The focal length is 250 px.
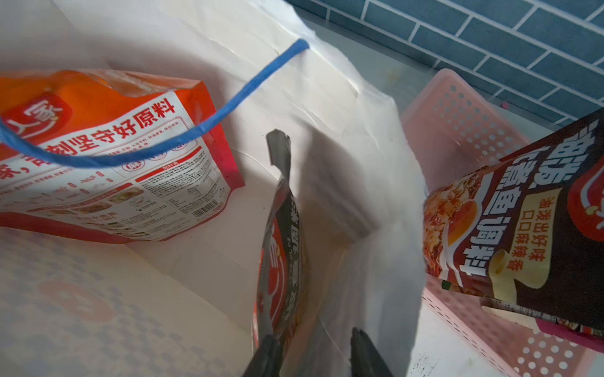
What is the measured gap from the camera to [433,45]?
1.437 ft

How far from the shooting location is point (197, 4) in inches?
5.53

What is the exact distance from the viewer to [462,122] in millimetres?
385

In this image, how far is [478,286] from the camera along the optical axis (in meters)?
0.231

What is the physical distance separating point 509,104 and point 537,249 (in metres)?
0.394

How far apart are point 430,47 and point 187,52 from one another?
0.432 metres

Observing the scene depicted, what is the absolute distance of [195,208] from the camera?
0.299 metres

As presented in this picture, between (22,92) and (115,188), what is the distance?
0.297 ft

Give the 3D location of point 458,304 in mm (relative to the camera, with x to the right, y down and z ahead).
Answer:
(233, 161, 353)

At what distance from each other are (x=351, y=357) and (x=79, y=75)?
186 mm

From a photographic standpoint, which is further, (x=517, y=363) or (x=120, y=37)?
(x=517, y=363)

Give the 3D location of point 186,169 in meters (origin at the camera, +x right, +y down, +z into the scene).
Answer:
(-0.102, -0.014, 0.224)

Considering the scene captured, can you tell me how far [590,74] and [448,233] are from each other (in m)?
0.346

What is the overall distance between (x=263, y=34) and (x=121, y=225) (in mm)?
226

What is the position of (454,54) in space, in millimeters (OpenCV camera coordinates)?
(265, -216, 435)

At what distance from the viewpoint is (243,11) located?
5.20 inches

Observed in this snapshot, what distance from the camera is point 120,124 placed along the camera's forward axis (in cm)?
15.3

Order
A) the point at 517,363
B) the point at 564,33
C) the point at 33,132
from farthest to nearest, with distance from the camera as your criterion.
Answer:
the point at 564,33 > the point at 517,363 > the point at 33,132

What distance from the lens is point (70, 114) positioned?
0.137 m

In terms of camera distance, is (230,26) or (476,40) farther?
(476,40)

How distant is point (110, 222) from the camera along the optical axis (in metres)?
0.238

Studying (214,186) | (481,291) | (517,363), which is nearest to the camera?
(481,291)
